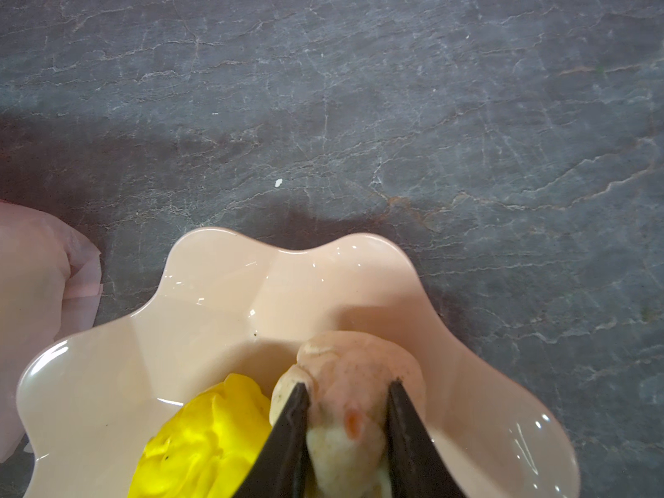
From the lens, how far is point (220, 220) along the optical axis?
22.9 cm

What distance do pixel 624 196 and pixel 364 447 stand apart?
0.23 meters

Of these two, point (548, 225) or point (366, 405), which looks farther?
point (548, 225)

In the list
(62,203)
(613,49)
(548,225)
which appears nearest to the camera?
(548,225)

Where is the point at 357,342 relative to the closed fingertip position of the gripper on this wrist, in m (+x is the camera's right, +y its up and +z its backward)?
(0.007, 0.016, -0.008)

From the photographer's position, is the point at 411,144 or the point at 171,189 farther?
the point at 171,189

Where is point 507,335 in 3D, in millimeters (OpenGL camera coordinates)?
(110, -50, -172)

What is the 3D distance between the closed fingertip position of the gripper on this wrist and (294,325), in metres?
0.08

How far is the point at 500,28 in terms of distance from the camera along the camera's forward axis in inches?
9.33

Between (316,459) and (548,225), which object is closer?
(316,459)

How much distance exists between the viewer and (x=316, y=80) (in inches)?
10.00

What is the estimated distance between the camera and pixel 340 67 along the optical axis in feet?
0.83

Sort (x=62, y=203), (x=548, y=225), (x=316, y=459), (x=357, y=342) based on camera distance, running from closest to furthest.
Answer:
(x=316, y=459), (x=357, y=342), (x=548, y=225), (x=62, y=203)

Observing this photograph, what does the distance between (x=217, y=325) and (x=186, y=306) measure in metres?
0.02

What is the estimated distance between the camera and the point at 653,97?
0.647 feet

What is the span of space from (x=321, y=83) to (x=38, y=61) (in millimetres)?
337

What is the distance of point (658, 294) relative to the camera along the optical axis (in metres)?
0.16

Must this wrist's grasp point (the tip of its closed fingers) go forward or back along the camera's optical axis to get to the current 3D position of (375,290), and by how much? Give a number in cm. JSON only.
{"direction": "forward", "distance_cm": 4.3}

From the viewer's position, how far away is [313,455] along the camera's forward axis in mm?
80

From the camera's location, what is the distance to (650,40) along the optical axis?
210 mm

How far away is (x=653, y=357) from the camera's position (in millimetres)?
156

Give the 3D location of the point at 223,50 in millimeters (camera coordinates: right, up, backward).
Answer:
(-110, 189, -285)

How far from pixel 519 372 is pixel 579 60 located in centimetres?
23.6

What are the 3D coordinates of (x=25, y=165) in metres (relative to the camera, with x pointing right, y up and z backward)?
(-0.295, 0.076, -0.281)

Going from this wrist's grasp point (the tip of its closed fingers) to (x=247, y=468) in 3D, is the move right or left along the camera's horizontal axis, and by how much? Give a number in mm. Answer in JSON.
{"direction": "left", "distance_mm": 38}

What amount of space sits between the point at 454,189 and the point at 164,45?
1.076 ft

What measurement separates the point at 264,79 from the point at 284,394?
26.1 cm
